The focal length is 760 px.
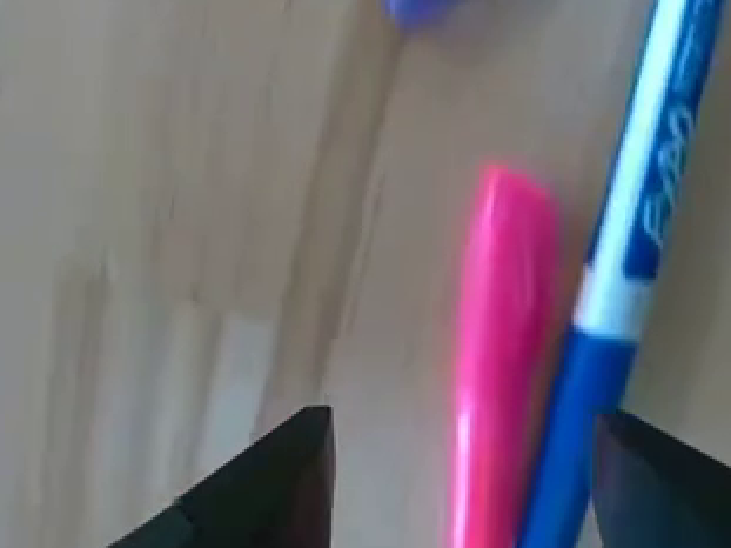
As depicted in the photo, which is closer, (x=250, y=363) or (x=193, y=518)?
(x=193, y=518)

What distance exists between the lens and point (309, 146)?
131 millimetres

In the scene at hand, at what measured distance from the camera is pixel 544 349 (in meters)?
0.130

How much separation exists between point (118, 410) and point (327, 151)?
0.062m

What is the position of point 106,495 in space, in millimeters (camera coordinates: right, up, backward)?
(-49, -42, -146)

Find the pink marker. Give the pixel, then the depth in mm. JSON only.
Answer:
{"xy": [487, 396], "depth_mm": 128}

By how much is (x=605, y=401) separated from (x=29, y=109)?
0.110 m

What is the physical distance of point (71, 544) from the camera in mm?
149

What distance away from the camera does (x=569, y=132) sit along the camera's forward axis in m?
0.125

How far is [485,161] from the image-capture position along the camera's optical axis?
12.8 centimetres

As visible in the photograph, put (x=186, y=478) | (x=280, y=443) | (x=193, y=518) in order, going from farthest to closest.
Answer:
(x=186, y=478) > (x=280, y=443) > (x=193, y=518)

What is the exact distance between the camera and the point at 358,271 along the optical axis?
0.133 meters

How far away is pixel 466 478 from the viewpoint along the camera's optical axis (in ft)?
0.433

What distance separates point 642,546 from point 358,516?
0.066 meters

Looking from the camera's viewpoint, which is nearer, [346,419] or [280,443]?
[280,443]

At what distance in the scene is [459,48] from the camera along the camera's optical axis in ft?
0.412

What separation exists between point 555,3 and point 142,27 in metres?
0.068

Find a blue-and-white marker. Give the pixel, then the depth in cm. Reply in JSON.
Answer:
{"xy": [635, 241], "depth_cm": 11.6}

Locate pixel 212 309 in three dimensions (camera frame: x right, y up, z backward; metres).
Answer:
(-0.027, -0.006, -0.138)
